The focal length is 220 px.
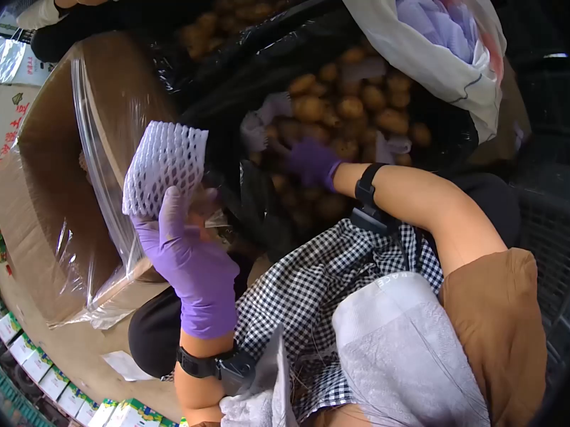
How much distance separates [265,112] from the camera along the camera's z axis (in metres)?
0.408

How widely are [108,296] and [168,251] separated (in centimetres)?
27.6

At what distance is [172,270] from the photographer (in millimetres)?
149

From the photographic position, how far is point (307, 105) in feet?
1.279

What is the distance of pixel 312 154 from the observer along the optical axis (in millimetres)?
384

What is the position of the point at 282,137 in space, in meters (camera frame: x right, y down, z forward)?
(-0.005, -0.155, 0.431)

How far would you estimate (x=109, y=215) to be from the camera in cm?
23.4

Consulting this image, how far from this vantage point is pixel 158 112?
10.89 inches

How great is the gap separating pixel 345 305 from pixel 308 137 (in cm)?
32.0

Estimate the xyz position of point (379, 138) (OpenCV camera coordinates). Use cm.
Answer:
(19.4, -15.1, 39.6)

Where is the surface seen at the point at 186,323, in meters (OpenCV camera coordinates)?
(-0.091, 0.104, 0.171)

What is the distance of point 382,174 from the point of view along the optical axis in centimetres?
26.5

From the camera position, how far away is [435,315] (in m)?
0.128

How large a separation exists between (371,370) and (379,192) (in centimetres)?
21.4

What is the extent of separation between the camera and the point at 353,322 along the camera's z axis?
0.179m

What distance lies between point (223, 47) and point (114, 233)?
0.307 m

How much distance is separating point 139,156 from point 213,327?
0.175 metres
